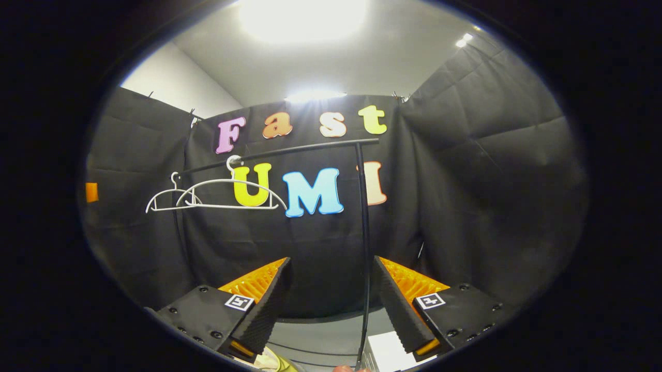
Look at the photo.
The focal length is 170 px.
* **depth of the spot at pixel 229,98 (centimeters):** 186.2
* **the spot at pixel 321,95 depth estimate (centimeters):** 112.1
* **the spot at pixel 387,234 depth from viewpoint (centimeters):** 103.8
* **the spot at pixel 446,248 camera distance (centimeters):** 69.4
* **the spot at pixel 381,224 observed depth (centimeters):** 103.5
